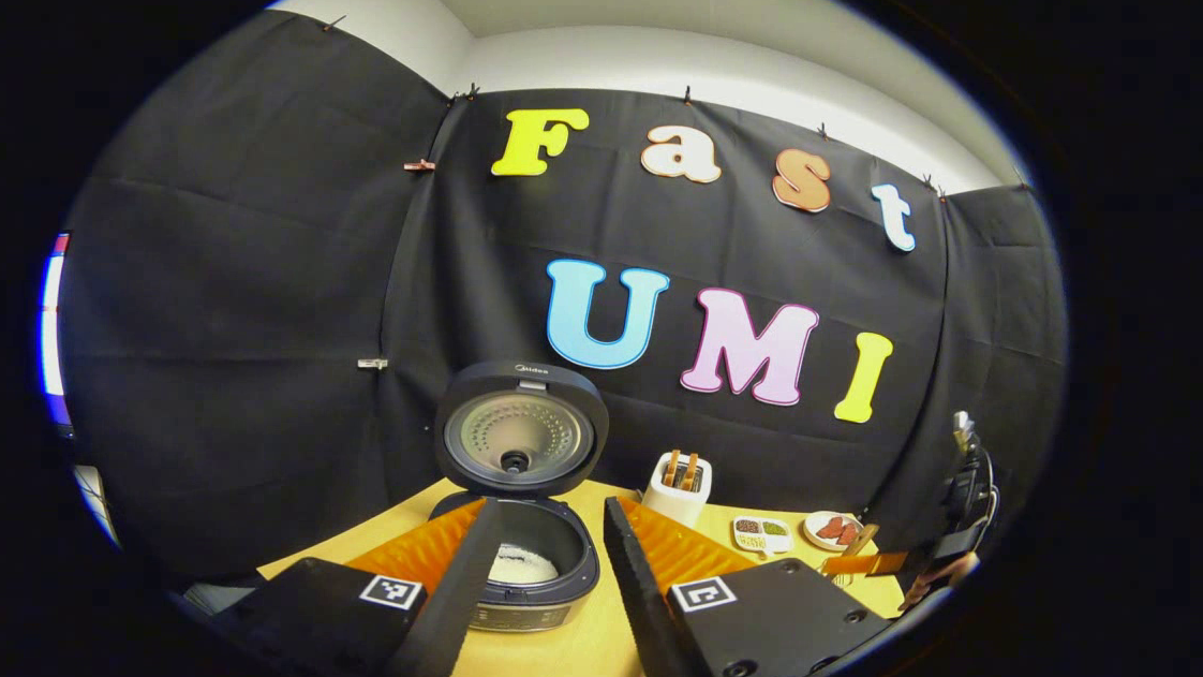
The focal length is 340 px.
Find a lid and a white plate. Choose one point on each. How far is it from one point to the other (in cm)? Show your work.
Lid: at (519, 411), depth: about 43.1 cm
White plate: at (815, 524), depth: about 59.9 cm
Difference in the image plane: about 85.2 cm
Depth difference = 59.9 - 43.1 = 16.8 cm
Total distance = sqrt(difference in the image plane^2 + depth difference^2) = sqrt(85.2^2 + 16.8^2) = 86.8 cm
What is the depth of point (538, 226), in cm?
94.3
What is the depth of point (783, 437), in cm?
76.4
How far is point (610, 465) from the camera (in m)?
0.928
